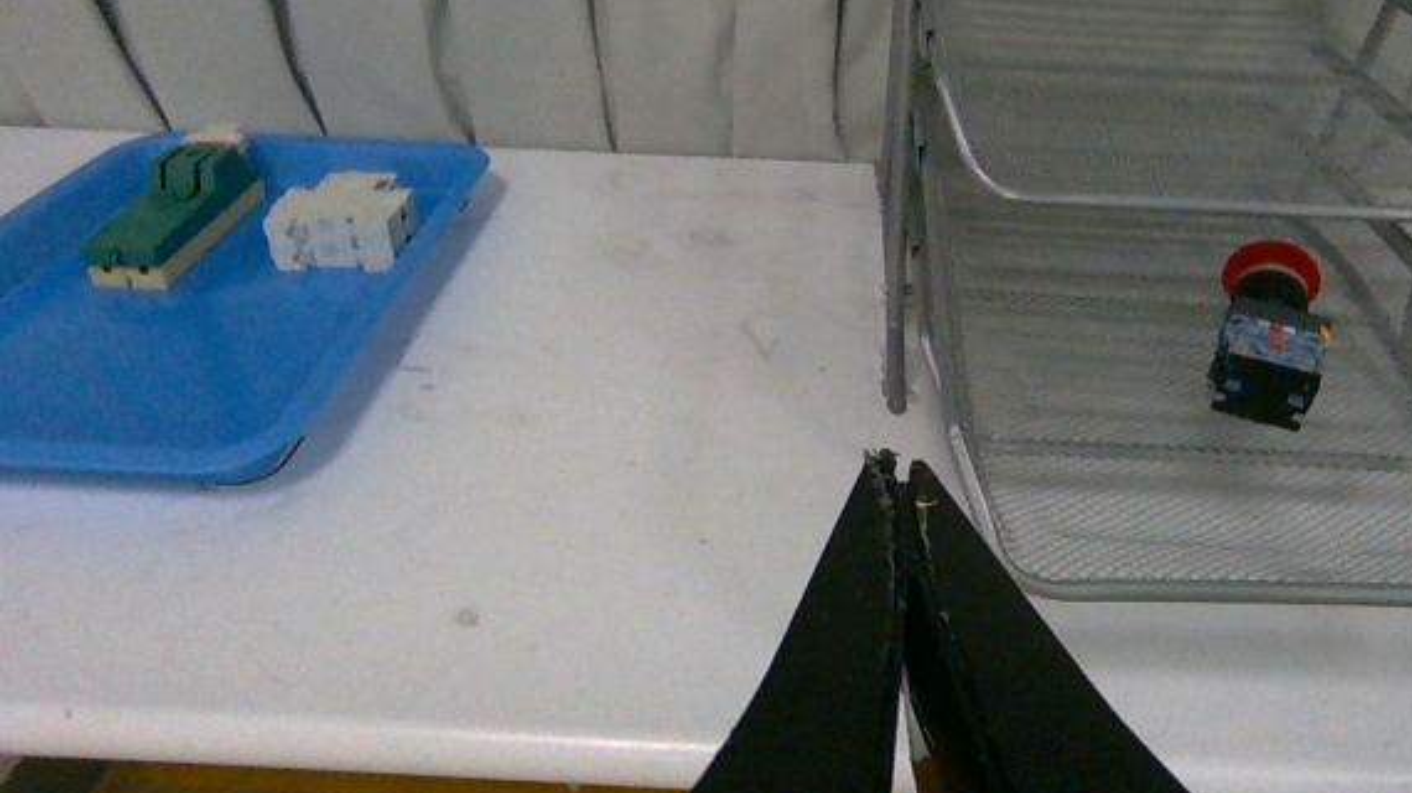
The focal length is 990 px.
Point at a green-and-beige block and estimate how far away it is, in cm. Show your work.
Position in the image: (169, 206)
Endpoints: (97, 286), (242, 150)
Apparent span = √((242 - 97)² + (286 - 150)²) = 199 px
Real span ≈ 12.0 cm
Distance from the camera = focal length × real span / apparent span = 990 × 12.0 / 199 = 59.7 cm
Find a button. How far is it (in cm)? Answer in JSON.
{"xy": [1274, 338], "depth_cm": 38.7}
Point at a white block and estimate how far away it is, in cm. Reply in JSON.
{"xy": [340, 224], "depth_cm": 58.2}
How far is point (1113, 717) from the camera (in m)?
0.067
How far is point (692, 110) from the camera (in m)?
0.718
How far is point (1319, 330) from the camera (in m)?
0.388
